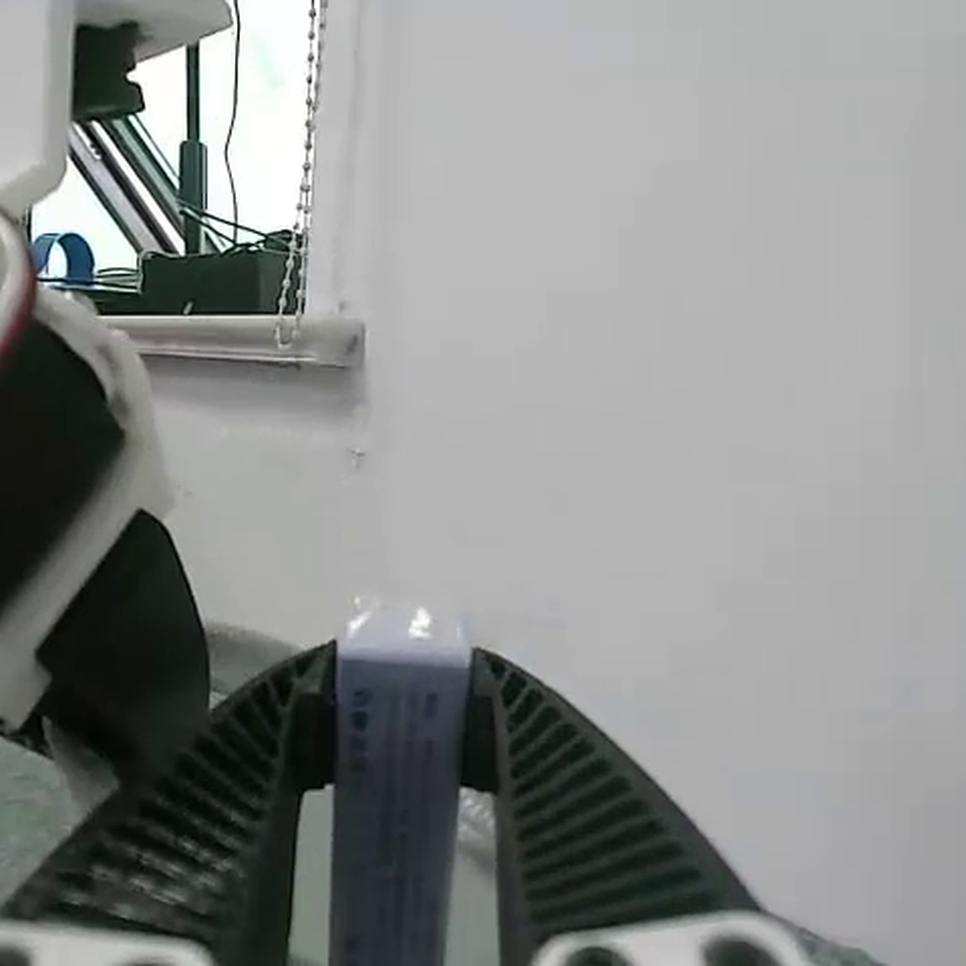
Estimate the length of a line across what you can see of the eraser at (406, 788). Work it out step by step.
Physical span ≈ 1.7 cm
Edges: (335, 787), (459, 790)
Span in the image = √((459 − 335)² + (790 − 787)²) = 124 px
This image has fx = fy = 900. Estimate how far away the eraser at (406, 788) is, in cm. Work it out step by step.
Depth = focal length × physical span / span in the image = 900 × 1.7 / 124 = 12.3 cm
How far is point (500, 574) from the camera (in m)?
0.547
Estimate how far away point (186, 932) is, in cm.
7.6
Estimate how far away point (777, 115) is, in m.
0.420
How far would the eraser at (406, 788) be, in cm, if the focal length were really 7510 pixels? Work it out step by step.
Depth = focal length × physical span / span in the image = 7510 × 1.7 / 124 = 103.0 cm
